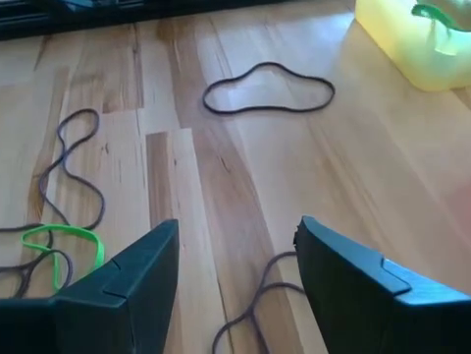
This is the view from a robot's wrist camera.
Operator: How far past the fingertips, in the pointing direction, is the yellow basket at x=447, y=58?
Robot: Approx. 21 cm.
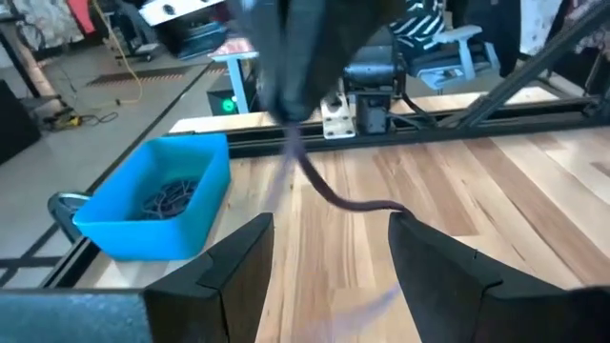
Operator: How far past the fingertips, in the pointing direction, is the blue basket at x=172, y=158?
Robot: Approx. 36 cm.
